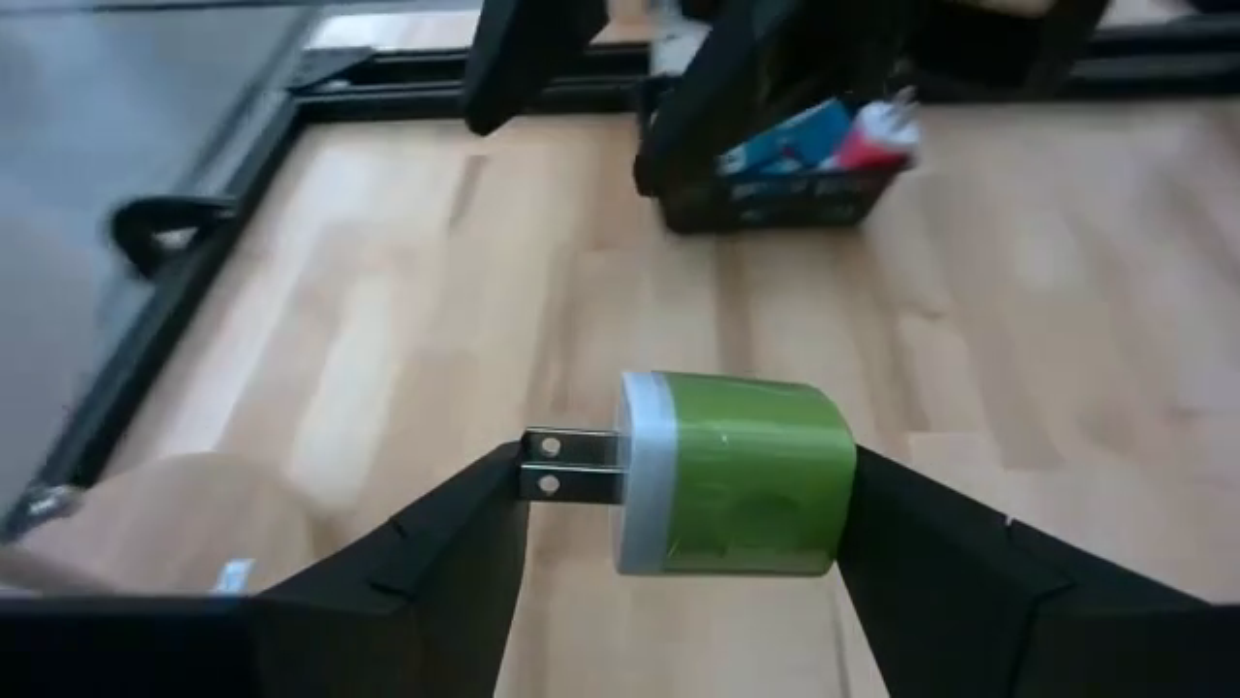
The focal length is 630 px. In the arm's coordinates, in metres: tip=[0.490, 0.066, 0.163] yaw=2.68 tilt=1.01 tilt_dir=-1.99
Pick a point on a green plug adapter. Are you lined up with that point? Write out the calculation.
Green plug adapter: at (737, 475)
Spot straight below the gripper: (683, 464)
Offset right in the image ≈ 0.006 m
Offset up in the image ≈ -0.013 m
Image right, in the arm's axes = (cos(yaw), sin(yaw)) = (cos(2.68), sin(2.68)) = (-0.895, 0.445)
Image up, in the arm's axes = (-sin(yaw), cos(yaw)) = (-0.445, -0.895)
Move = offset right × image right + offset up × image up = 0.006 × (-0.895, 0.445) + (-0.013) × (-0.445, -0.895) = (0.000, 0.014) m
Target = tip + move = (0.490, 0.066) + (0.000, 0.014) = (0.490, 0.080) m
Length of the move = √(0.000² + 0.014²) = 0.014 m
Lined up (within 0.02 m)? 0.014 < 0.02, so yes
